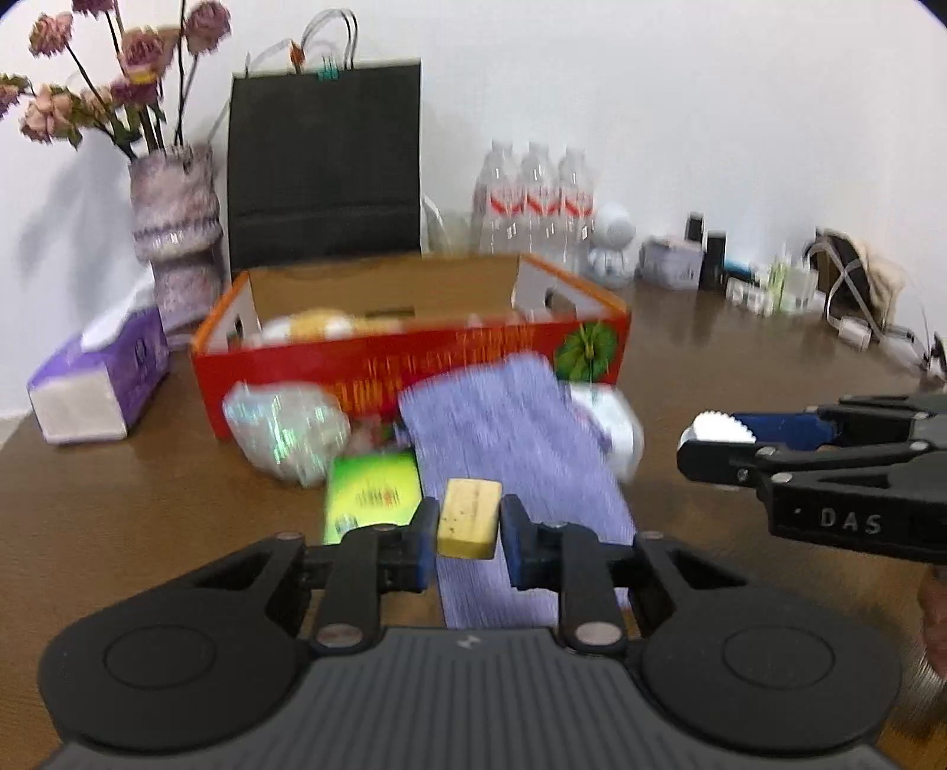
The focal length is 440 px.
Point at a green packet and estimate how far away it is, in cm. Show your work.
Pixel: (370, 490)
Edge pixels: (326, 501), (421, 492)
Span in the image = sqrt((421 - 326)^2 + (501 - 492)^2) = 95 px
Real span: about 4.9 cm
Depth = focal length * real span / span in the image = 440 * 4.9 / 95 = 22.7 cm
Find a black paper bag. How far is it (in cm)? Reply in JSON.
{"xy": [324, 164], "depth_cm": 48.3}
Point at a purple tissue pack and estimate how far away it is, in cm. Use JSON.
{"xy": [93, 404], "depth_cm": 25.6}
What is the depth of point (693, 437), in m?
0.19
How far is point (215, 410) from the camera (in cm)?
27.2
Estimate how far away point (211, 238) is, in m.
0.49
